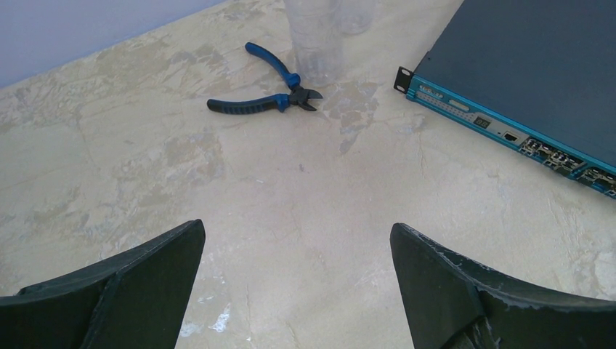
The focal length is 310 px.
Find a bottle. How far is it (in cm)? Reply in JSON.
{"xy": [313, 18], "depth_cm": 33.0}
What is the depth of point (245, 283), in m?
0.342
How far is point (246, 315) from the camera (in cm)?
32.9
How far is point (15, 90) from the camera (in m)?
0.471
